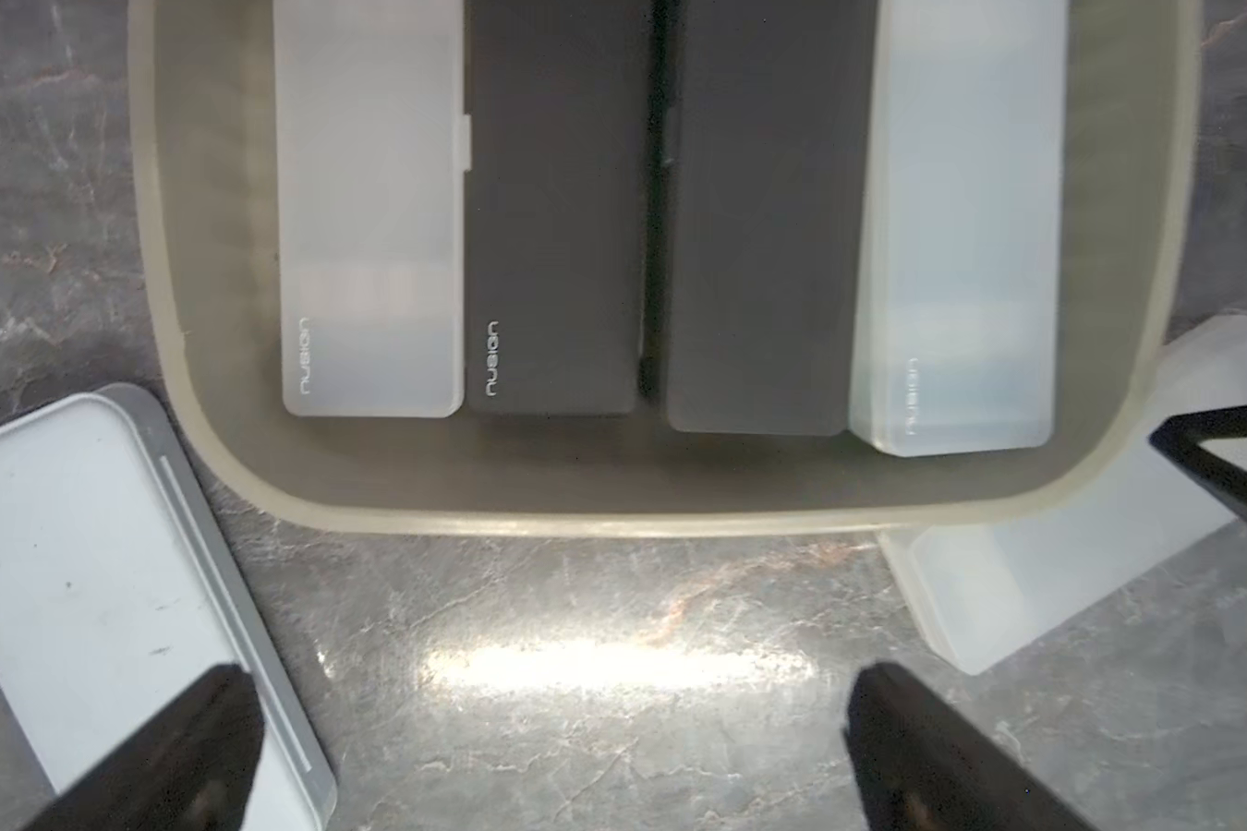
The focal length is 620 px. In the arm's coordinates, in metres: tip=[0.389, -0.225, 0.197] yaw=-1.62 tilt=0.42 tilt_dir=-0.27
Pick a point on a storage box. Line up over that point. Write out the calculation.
Storage box: pixel (465, 474)
Going straight down, the gripper lands at: (507, 464)
Gap right in the picture ≈ -0.016 m
Gap up in the picture ≈ -0.003 m
Picture right, in the arm's axes = (cos(yaw), sin(yaw)) = (cos(-1.62), sin(-1.62)) = (-0.049, -0.999)
Picture up, in the arm's axes = (-sin(yaw), cos(yaw)) = (0.999, -0.049)
Move = gap right × picture right + gap up × picture up = -0.016 × (-0.049, -0.999) + (-0.003) × (0.999, -0.049) = (-0.002, 0.016) m
Target = tip + move = (0.389, -0.225) + (-0.002, 0.016) = (0.387, -0.209) m
Distance to move = √((-0.002)² + 0.016²) = 0.016 m
Lined up already (within 0.02 m)? 0.016 < 0.02, so yes
